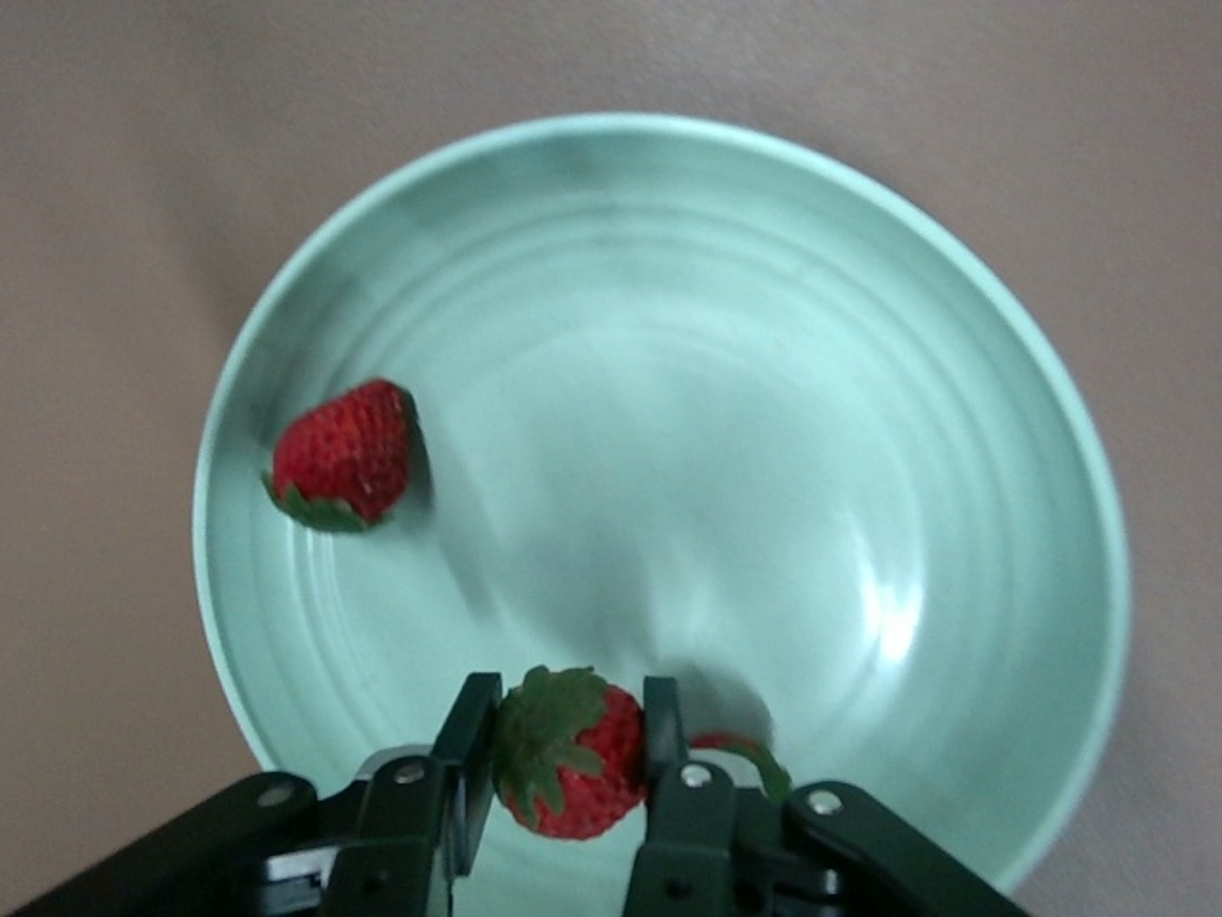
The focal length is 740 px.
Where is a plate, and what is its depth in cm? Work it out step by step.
Pixel: (764, 383)
Opposite edges: (208, 413), (1127, 546)
Size in the image = √((1127 − 208)² + (546 − 413)²) = 929 px
Actual size ≈ 18.9 cm
Distance from the camera = focal length × actual size / size in the image = 740 × 18.9 / 929 = 15.1 cm
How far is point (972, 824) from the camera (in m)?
0.158
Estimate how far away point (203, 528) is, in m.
0.173
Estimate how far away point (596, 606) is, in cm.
18.4
